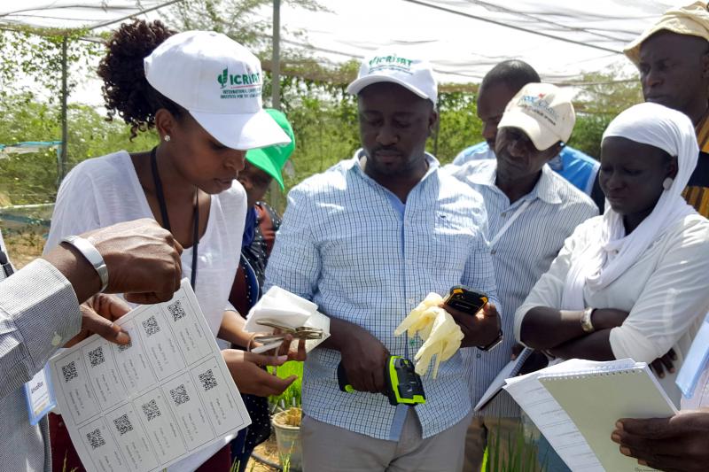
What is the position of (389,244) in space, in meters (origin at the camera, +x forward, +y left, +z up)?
(2.50, -0.12, -0.03)

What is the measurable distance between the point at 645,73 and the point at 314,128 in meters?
7.28

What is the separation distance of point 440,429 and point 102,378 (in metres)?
1.21

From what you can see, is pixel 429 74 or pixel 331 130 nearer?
pixel 429 74

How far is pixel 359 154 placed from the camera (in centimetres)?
280

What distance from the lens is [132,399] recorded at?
171 cm

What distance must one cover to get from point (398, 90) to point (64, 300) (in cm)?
169

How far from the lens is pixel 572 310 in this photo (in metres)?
2.62

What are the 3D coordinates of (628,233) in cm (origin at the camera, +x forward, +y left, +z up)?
(263, -99, 1)

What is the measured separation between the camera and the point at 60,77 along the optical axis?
7.16 metres

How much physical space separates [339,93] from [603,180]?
8258mm

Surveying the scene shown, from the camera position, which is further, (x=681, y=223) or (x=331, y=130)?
(x=331, y=130)

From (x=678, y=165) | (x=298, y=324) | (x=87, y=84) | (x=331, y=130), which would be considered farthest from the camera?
(x=331, y=130)

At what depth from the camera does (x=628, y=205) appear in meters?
2.57

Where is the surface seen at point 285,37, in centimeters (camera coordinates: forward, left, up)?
(714, 67, 194)

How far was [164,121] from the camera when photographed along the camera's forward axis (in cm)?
211

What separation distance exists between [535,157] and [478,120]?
33.0 ft

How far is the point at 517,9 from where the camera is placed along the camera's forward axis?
20.9ft

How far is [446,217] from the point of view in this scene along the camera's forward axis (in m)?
2.59

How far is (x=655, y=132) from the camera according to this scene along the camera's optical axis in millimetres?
2527

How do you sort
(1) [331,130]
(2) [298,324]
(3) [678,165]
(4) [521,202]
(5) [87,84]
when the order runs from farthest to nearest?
(1) [331,130] → (5) [87,84] → (4) [521,202] → (3) [678,165] → (2) [298,324]

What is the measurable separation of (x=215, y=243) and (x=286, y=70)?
6.40 metres
